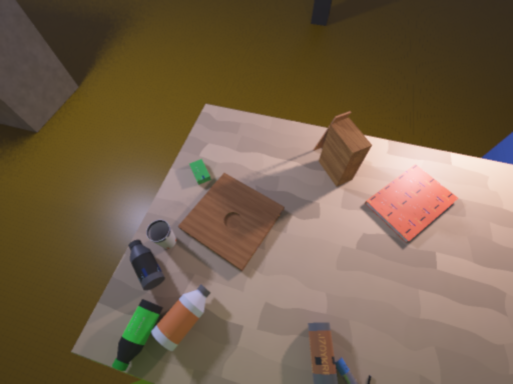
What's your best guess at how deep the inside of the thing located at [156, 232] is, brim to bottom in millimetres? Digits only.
77

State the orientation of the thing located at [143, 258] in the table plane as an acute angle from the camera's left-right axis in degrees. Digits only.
55

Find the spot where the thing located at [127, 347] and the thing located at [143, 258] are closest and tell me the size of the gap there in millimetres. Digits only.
19

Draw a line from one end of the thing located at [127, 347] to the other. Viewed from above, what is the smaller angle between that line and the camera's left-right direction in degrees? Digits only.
70

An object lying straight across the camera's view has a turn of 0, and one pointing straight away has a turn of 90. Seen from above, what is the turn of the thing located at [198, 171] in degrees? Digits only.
64

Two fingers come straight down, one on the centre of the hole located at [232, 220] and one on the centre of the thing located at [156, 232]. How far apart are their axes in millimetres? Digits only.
175

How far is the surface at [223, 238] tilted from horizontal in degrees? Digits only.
0

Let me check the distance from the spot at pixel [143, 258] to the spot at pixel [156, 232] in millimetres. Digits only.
72

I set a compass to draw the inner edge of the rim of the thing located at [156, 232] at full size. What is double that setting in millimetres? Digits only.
53

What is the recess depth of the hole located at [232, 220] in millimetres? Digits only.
6

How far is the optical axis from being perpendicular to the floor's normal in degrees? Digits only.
61

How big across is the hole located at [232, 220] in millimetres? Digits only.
46

